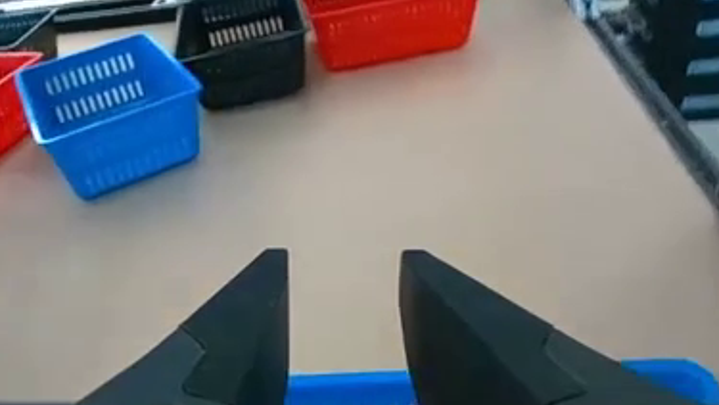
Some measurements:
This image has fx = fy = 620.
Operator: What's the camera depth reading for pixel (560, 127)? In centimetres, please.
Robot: 43.9 cm
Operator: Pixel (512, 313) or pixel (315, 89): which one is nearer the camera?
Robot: pixel (512, 313)
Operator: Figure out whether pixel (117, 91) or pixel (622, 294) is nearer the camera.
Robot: pixel (622, 294)
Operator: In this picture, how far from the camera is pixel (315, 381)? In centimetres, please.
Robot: 21.2 cm
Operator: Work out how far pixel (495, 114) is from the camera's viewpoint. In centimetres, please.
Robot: 46.1 cm
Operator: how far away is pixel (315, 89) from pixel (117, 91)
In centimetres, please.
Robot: 17.2 cm
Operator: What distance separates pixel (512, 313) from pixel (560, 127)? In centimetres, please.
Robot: 38.0 cm
